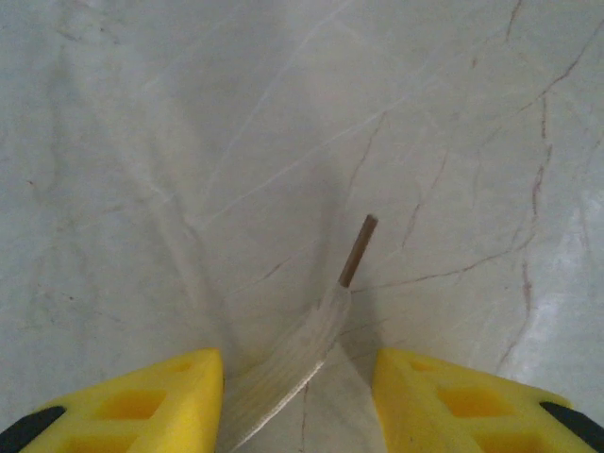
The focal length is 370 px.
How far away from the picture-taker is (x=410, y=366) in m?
0.078

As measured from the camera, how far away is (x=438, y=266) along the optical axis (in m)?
0.089

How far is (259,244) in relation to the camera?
9.4 cm

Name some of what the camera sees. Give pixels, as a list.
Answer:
- single lace [297,354]

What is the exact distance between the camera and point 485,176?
8.7 cm

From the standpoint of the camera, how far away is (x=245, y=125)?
0.304 ft

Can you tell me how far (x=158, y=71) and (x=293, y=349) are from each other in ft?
0.260

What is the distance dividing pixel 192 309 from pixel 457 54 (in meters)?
0.091

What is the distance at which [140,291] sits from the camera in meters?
0.098

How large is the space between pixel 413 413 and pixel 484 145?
0.061 m

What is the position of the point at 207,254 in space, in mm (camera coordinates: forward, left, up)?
(96, 23, -7)

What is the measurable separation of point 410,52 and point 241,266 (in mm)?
66

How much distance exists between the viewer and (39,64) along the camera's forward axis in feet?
0.321

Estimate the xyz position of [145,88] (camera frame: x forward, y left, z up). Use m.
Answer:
(0.095, 0.039, 0.036)

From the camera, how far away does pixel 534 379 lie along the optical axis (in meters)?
0.088

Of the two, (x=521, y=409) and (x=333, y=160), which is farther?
(x=333, y=160)
